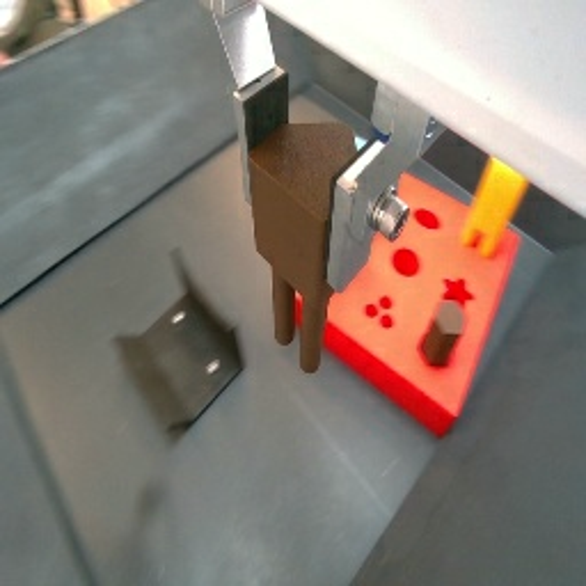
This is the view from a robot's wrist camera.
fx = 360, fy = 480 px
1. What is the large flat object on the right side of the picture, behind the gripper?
It is a red board with shaped holes in it.
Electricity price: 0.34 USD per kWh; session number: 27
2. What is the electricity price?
The electricity price is 0.34 USD per kWh.
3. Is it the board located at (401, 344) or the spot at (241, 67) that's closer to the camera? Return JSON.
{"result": "spot at (241, 67)"}
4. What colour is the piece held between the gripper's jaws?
Dark brown
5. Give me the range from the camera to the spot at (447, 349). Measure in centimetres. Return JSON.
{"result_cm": 36.5}
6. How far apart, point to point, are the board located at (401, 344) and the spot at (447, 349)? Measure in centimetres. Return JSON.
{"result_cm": 5.1}
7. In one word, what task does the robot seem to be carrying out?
Insertion
